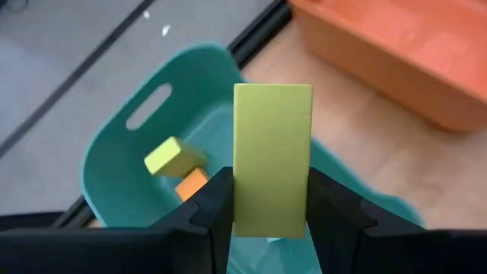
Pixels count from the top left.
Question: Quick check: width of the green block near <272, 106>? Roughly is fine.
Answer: From the image, the width of the green block near <272, 106> is estimated at 1in.

